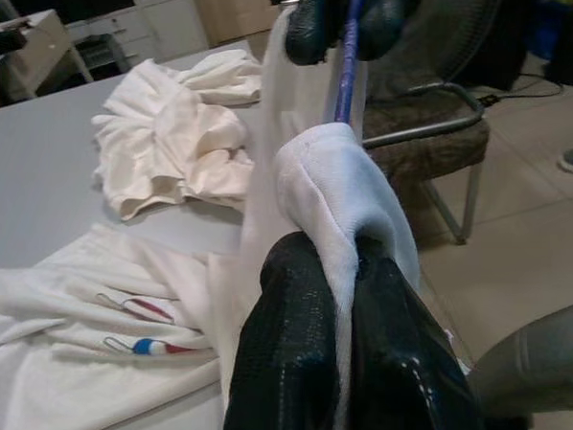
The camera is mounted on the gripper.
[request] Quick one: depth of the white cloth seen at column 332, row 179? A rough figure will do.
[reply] about 8 centimetres
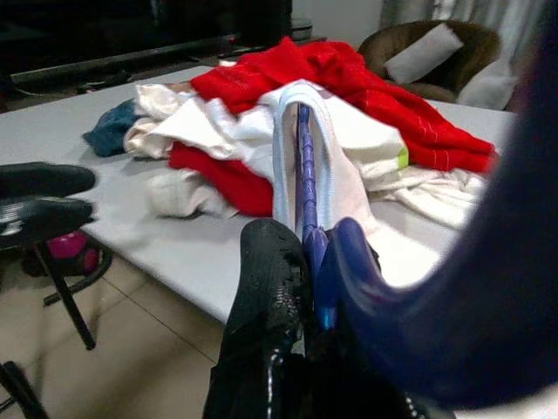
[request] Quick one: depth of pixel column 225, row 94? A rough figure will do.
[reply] about 40 centimetres
